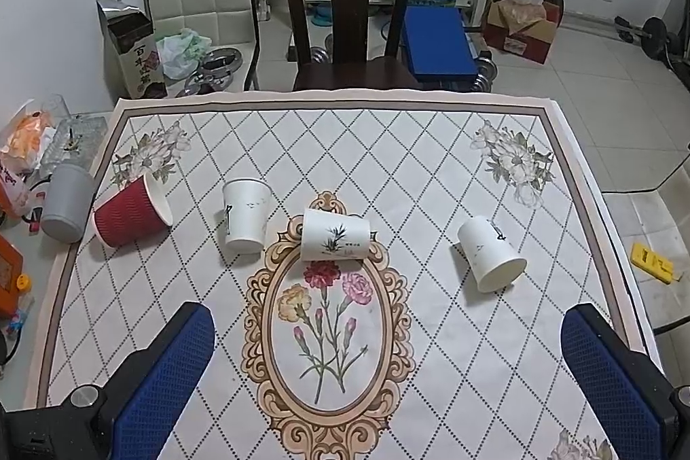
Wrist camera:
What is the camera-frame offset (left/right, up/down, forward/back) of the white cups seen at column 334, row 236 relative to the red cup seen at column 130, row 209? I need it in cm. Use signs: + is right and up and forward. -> [+30, -3, +2]
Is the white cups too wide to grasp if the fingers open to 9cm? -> no
